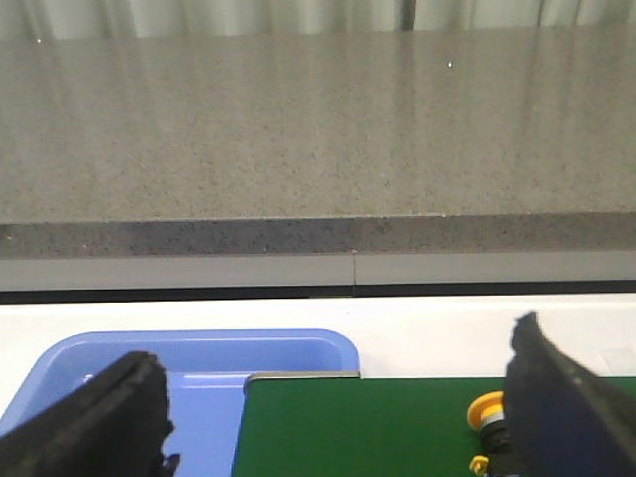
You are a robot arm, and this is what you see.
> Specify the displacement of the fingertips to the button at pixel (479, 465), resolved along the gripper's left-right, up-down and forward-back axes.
right 0.084 m, down 0.160 m, forward 0.174 m
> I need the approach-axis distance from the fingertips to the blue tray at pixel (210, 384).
about 0.317 m
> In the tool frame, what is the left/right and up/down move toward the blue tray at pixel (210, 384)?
left 0.098 m, down 0.199 m
